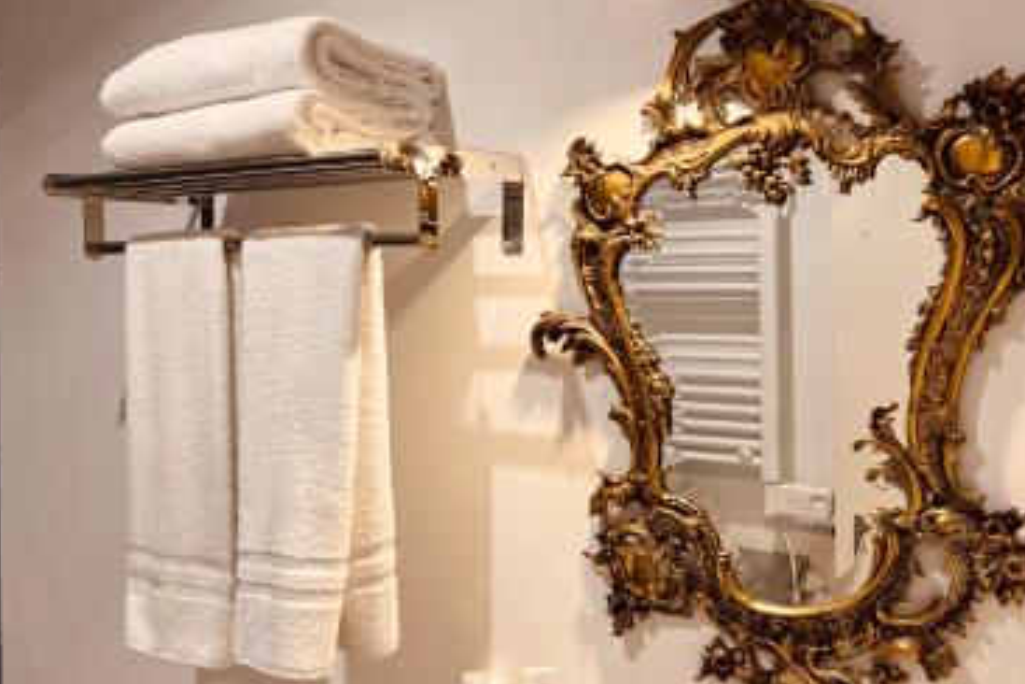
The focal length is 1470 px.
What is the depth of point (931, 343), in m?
1.521
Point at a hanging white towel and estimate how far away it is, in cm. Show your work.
Position in the image: (315, 458)
Edges: (309, 234), (315, 676)
Apparent size = √((315 − 309)² + (676 − 234)²) = 442 px
Real size ≈ 50.8 cm
Depth = focal length × real size / apparent size = 1470 × 50.8 / 442 = 169.0 cm
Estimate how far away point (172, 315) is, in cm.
181.8
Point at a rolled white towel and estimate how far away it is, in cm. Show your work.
Position in the image: (270, 71)
Edges: (105, 82), (432, 65)
Apparent size = √((432 − 105)² + (82 − 65)²) = 327 px
Real size ≈ 38.5 cm
Depth = focal length × real size / apparent size = 1470 × 38.5 / 327 = 173.1 cm
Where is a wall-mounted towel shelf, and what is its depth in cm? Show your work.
Position in the image: (306, 178)
Edges: (49, 189), (525, 178)
Apparent size = √((525 − 49)² + (189 − 178)²) = 476 px
Real size ≈ 55.6 cm
Depth = focal length × real size / apparent size = 1470 × 55.6 / 476 = 171.7 cm
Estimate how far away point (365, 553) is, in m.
1.711
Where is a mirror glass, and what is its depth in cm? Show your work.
Position in the image: (785, 360)
Edges: (785, 601), (813, 169)
Apparent size = √((813 − 785)² + (601 − 169)²) = 433 px
Real size ≈ 46.9 cm
Depth = focal length × real size / apparent size = 1470 × 46.9 / 433 = 159.2 cm
